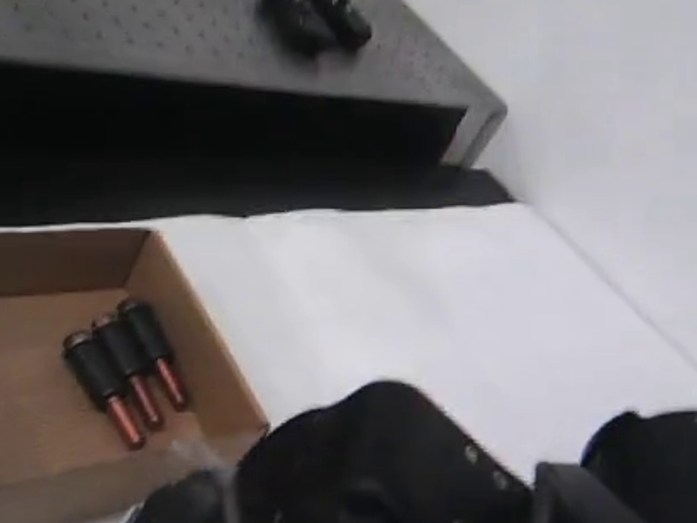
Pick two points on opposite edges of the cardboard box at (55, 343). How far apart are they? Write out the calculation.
Actual size ≈ 15.4 cm
Edges: (22, 233), (106, 513)
Size in pixels = √((106 − 22)² + (513 − 233)²) = 292 px
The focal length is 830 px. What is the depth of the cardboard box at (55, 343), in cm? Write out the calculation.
Distance = focal length × actual size ÷ size in pixels = 830 × 15.4 ÷ 292 = 43.8 cm
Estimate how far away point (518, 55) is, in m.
0.856
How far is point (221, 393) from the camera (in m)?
0.443
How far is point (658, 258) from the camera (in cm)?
77.5
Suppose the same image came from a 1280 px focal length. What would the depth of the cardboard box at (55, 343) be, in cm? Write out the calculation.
Distance = focal length × actual size ÷ size in pixels = 1280 × 15.4 ÷ 292 = 67.5 cm
